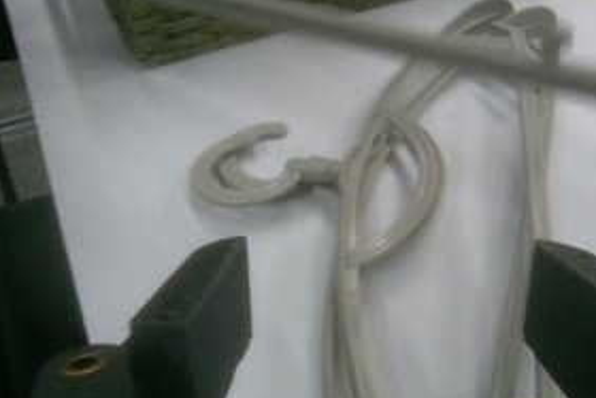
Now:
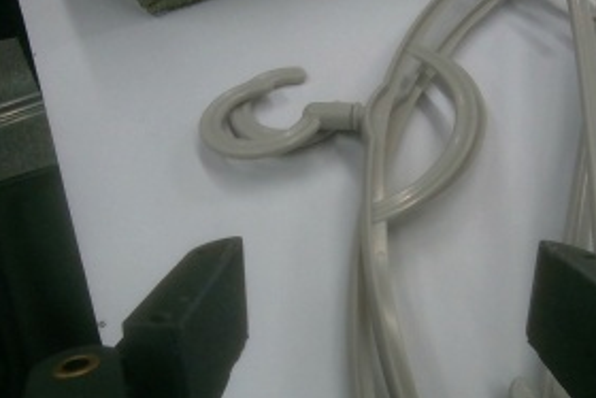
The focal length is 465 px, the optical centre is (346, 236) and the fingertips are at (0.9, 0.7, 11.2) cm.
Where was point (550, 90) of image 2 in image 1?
[501, 150]
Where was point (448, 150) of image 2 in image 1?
[413, 201]
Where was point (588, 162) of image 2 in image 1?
[531, 214]
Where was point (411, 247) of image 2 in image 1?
[380, 289]
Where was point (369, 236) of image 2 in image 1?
[342, 279]
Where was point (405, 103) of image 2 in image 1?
[376, 159]
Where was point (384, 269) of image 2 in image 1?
[355, 308]
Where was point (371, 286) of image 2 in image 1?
[344, 322]
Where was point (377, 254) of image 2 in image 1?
[349, 296]
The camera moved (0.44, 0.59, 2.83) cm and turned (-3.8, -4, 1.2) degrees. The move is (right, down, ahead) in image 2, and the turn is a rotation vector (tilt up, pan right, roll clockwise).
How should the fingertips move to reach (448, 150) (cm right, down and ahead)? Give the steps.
In image 1: (413, 201)
Lens distortion: small, but there's too little parallax to triangulate reliably
Depth ~ 22.5 cm
Right of the camera = (x - centre x) * depth / focal length = (448 - 346) * 22.5 / 465 = 4.9 cm
Down from the camera = (y - centre y) * depth / focal length = (150 - 236) * 22.5 / 465 = -4.2 cm
Offset = (right, down, depth) - fingertips = (4.9, -4.2, 22.5) - (0.9, 0.7, 11.2) = (4.0, -4.9, 11.3) cm
Is that point where the fingertips would close? no
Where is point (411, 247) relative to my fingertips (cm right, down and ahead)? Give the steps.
In image 1: (380, 289)
Lens distortion: small
Corrected for the turn = (380, 289) rotated by (3.8, 4, -1.2) degrees = (413, 257)
Parallax in y = 257 - 247 = 10 px
Pixels from centre = 257 - 236 = 21 px
Depth = (focal length * move down - pixels from centre * move ahead) / parallax = (465 * 0.59 - 21 * 2.83) / 10 = (274.35 - 59.43) / 10 = 214.92 / 10 = 21.5 cm
Right of the camera = (x - centre x) * depth / focal length = (411 - 346) * 21.5 / 465 = 3.0 cm
Down from the camera = (y - centre y) * depth / focal length = (247 - 236) * 21.5 / 465 = 0.5 cm
Offset = (right, down, depth) - fingertips = (3.0, 0.5, 21.5) - (0.9, 0.7, 11.2) = (2.1, -0.2, 10.3) cm
Is that point where the fingertips would close? no
